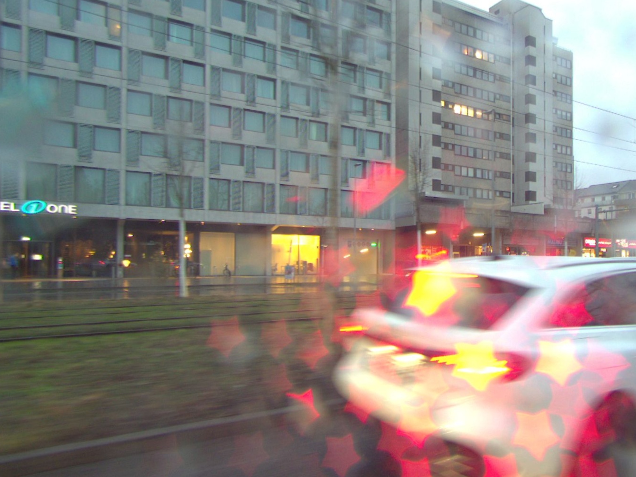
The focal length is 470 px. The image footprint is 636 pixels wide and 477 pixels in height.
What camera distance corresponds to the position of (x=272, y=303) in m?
11.8

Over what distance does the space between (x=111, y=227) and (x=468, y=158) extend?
154 feet

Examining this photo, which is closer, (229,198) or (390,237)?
(229,198)

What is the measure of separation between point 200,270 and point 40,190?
1163 cm

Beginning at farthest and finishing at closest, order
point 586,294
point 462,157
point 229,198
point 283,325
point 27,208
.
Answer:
point 462,157 → point 229,198 → point 27,208 → point 283,325 → point 586,294

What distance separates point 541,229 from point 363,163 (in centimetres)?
2548

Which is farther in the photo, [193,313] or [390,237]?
[390,237]

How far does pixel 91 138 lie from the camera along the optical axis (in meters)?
34.1

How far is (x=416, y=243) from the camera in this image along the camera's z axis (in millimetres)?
20185

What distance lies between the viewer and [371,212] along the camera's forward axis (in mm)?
45644

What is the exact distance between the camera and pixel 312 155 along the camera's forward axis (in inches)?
1616

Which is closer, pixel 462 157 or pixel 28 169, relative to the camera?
pixel 28 169

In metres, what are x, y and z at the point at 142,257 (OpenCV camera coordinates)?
(-13.28, 1.45, 37.05)

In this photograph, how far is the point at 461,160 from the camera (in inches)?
2509

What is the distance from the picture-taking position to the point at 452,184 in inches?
2487

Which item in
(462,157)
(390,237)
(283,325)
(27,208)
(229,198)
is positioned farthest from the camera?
(462,157)

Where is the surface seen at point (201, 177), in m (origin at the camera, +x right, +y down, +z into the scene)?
(-8.79, -4.49, 36.96)

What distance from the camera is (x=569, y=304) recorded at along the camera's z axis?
2640mm

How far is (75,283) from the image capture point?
35.1m

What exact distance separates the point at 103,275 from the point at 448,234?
103 feet

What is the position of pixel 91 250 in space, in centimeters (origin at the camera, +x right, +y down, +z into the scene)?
(-1636, 83, 3565)

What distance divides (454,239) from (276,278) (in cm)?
2186

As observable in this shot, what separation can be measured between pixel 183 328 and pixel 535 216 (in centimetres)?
5131
